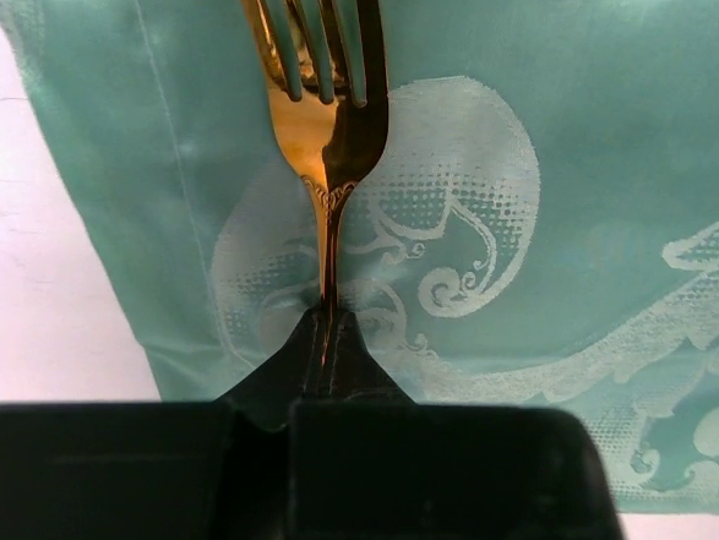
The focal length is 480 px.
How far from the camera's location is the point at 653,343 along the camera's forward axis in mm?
154

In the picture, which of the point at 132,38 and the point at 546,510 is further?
the point at 132,38

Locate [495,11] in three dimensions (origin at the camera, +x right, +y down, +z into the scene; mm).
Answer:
(26, -49, 91)

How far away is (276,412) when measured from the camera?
73 millimetres

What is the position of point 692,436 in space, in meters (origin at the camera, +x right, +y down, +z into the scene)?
(0.132, 0.066, 0.192)

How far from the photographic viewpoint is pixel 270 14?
8.8cm

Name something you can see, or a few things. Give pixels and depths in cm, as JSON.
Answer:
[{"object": "gold fork", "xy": [322, 129], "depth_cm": 10.2}, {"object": "shiny mint-green cloth", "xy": [604, 153], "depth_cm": 11.1}]

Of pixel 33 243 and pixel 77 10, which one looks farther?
pixel 33 243

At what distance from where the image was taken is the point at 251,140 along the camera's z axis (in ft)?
0.352

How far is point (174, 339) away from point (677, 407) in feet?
0.598

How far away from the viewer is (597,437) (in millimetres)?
192

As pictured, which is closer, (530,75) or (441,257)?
(530,75)

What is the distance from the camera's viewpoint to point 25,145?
0.367 feet

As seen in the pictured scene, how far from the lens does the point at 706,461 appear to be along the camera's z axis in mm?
204

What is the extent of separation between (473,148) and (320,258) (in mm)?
48

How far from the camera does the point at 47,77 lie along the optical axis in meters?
0.099
